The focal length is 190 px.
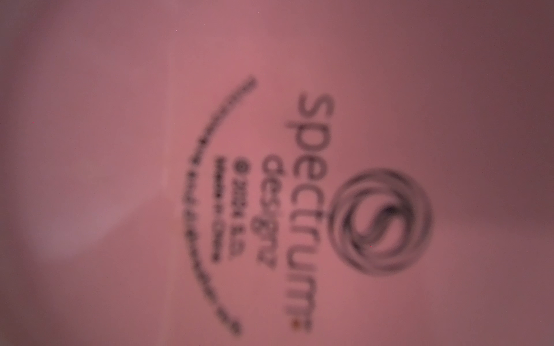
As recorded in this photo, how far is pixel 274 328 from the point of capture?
55 millimetres

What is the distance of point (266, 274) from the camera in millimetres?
61

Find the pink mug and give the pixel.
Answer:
[299,195]

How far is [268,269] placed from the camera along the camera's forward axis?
61 millimetres
